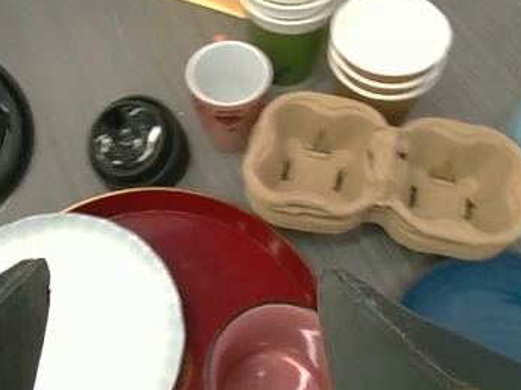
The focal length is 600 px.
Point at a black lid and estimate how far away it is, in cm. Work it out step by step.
Position in the image: (137, 140)
Edge pixels: (88, 144), (186, 139)
Size in the image = √((186 - 88)² + (144 - 139)²) = 98 px
Physical size ≈ 8.7 cm
Distance from the camera = focal length × physical size / size in the image = 600 × 8.7 / 98 = 53.3 cm
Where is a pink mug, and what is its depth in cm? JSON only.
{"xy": [266, 367], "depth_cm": 44.6}
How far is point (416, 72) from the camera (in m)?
0.44
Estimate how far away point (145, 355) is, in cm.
44.8
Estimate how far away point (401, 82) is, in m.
0.45
